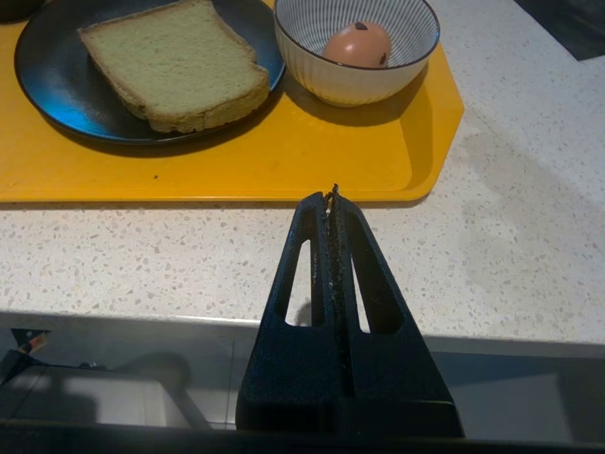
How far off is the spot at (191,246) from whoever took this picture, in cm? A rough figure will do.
The camera is 25 cm from the spot at (191,246).
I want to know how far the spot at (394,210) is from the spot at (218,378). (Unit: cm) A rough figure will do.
87 cm
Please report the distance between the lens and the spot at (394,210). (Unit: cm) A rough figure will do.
Approximately 28 cm.
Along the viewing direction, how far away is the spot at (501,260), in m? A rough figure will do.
0.27 m or so.
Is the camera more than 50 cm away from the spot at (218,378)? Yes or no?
yes
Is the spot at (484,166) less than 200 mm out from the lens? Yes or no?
no
